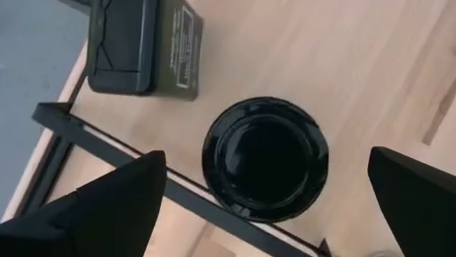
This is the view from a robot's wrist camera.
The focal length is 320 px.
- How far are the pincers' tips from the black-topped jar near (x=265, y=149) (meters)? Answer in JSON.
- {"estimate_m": 0.006}
